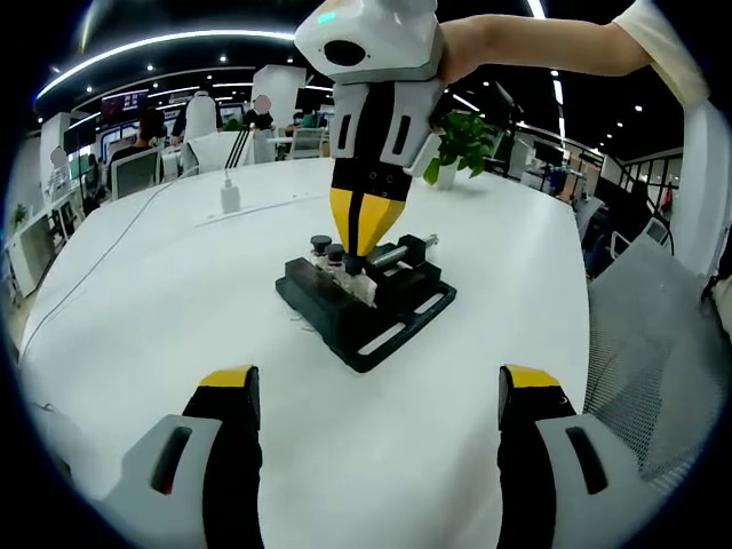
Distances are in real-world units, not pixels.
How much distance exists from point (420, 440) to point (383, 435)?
0.079ft

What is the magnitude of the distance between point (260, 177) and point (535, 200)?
123.8 centimetres

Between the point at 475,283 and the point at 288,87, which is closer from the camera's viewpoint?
the point at 475,283

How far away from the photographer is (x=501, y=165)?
1718 mm

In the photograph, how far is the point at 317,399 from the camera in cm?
14.4

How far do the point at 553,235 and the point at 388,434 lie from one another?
0.683 m

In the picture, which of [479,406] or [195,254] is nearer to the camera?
[479,406]

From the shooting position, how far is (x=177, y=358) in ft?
0.462

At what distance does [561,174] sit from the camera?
383.7cm

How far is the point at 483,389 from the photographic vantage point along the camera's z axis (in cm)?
16.0

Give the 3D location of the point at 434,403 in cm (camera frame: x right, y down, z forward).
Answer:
(4.3, 9.8, 15.0)

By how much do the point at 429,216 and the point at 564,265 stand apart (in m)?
0.311

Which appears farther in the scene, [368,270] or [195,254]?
[195,254]

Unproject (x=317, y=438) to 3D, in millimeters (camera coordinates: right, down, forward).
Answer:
(-35, 107, 119)

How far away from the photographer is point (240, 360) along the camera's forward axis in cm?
15.8

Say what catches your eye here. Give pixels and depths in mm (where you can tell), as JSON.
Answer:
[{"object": "mesh chair", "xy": [652, 344]}, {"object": "potted plant", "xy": [463, 130], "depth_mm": 629}]

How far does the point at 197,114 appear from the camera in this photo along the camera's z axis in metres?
1.380

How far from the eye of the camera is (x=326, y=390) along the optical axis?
15.2 centimetres
